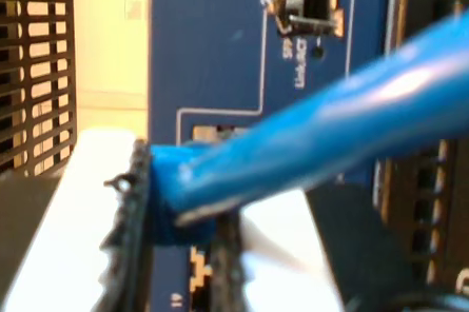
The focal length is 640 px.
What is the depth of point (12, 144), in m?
0.41
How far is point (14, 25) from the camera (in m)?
0.40
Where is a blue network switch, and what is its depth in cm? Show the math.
Pixel: (225, 69)
Edge pixels: (152, 23), (385, 23)
Span in the image = 385 - 152 = 233 px
Real span ~ 4.2 cm
Depth = focal length * real span / span in the image = 640 * 4.2 / 233 = 11.5 cm
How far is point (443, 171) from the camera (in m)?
0.11
